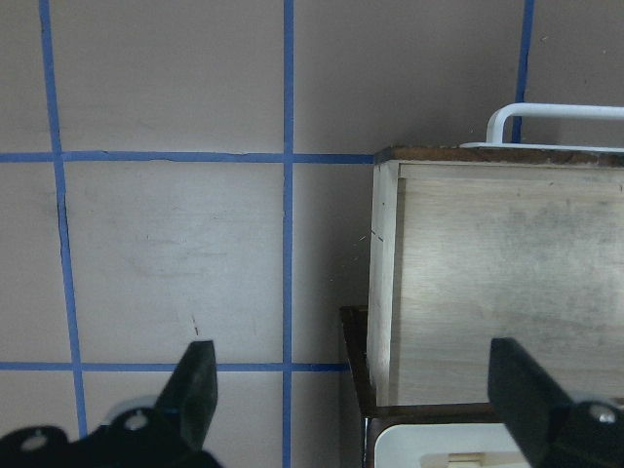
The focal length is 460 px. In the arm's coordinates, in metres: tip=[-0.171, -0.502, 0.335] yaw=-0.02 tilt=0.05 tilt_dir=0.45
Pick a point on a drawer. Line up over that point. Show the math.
Drawer: at (496, 284)
Where the gripper would land: (324, 211)
Offset right in the image: about 0.139 m
Offset up in the image: about -0.046 m
Image right, in the arm's axes = (cos(yaw), sin(yaw)) = (cos(-0.02), sin(-0.02)) = (1.000, -0.020)
Image up, in the arm's axes = (-sin(yaw), cos(yaw)) = (0.020, 1.000)
Move = offset right * image right + offset up * image up = 0.139 * (1.000, -0.020) + (-0.046) * (0.020, 1.000) = (0.138, -0.049) m
New position = tip + move = (-0.171, -0.502) + (0.138, -0.049) = (-0.033, -0.551) m
Length of the move = sqrt(0.138^2 + (-0.049)^2) = 0.146 m
Lined up before moving (within 0.02 m)? 0.146 >= 0.02, so no
